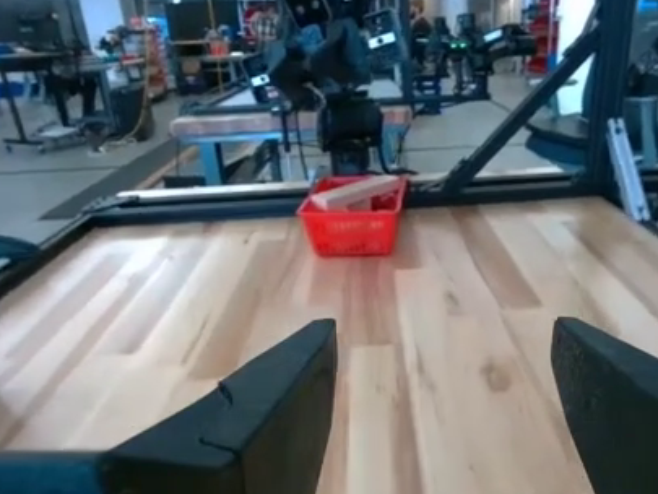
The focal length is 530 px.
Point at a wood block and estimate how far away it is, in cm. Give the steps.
Location: (348, 194)
Edge pixels: (315, 206), (397, 180)
Size in pixels = √((397 − 315)² + (206 − 180)²) = 86 px
Actual size ≈ 11.1 cm
Distance from the camera = focal length × actual size ÷ size in pixels = 530 × 11.1 ÷ 86 = 68.4 cm
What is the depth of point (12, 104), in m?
3.870
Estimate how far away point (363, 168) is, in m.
0.738
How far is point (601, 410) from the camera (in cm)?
8.6
